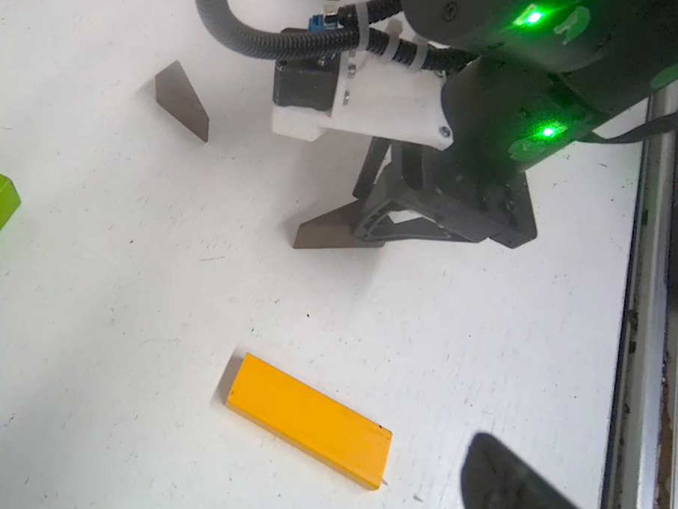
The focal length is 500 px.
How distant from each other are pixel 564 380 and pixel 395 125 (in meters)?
0.20

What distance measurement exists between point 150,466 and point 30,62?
321 mm

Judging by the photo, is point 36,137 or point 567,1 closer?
point 567,1

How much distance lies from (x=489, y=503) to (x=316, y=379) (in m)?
0.23

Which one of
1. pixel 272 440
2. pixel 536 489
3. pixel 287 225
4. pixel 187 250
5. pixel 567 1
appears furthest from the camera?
pixel 287 225

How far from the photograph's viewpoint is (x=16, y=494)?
0.25m

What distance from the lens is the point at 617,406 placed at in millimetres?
382

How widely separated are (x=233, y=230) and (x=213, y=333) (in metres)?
0.07

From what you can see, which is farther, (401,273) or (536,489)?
(401,273)

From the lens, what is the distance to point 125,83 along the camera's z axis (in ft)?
1.27

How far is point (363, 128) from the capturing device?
0.26 m

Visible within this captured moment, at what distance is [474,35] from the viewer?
17.8cm

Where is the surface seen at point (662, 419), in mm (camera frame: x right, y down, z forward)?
(190, 90, 387)

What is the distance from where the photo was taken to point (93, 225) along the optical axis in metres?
0.33

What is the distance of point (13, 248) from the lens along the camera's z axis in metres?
0.30

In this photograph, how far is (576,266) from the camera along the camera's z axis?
420 millimetres

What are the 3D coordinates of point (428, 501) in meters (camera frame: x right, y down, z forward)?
(0.043, 0.124, 0.319)

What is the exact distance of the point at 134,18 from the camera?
0.42 metres

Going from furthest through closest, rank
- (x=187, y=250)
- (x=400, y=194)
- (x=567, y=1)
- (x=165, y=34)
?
1. (x=165, y=34)
2. (x=187, y=250)
3. (x=400, y=194)
4. (x=567, y=1)

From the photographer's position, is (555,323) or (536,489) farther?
(555,323)

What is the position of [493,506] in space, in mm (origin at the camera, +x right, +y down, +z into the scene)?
(24, 39, 101)

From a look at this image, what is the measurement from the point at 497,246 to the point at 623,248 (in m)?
0.10

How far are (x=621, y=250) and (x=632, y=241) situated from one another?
2.1 centimetres
